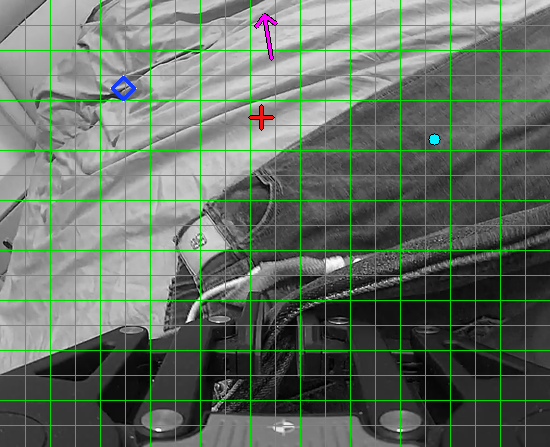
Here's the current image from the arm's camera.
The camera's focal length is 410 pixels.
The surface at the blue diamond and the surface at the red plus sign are 20.8 inches apart.
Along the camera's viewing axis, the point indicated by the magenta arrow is 32.1 inches out.
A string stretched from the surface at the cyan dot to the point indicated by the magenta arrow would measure 23.6 inches.
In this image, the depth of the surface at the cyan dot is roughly 15.0 inches.
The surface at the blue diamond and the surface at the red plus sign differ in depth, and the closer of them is the surface at the red plus sign.
